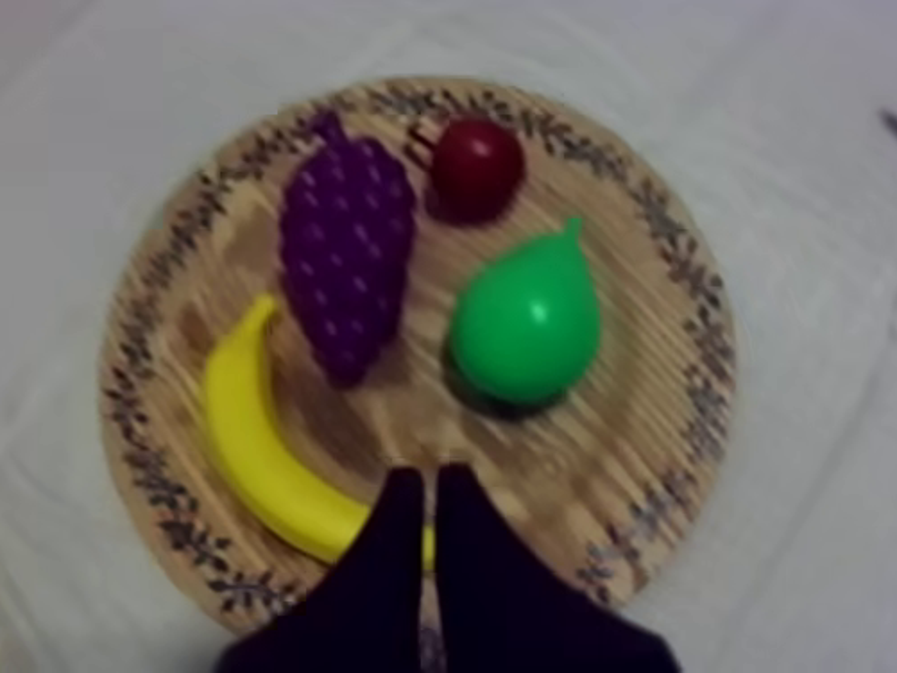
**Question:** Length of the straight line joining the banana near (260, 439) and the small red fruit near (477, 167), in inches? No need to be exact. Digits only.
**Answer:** 7

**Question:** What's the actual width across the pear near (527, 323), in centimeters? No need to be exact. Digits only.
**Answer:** 7

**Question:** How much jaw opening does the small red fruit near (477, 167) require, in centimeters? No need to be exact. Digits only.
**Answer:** 5

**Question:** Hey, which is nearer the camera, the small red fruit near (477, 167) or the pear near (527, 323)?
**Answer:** pear

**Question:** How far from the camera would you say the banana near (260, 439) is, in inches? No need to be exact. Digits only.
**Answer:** 12

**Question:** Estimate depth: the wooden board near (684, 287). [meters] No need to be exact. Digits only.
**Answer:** 0.34

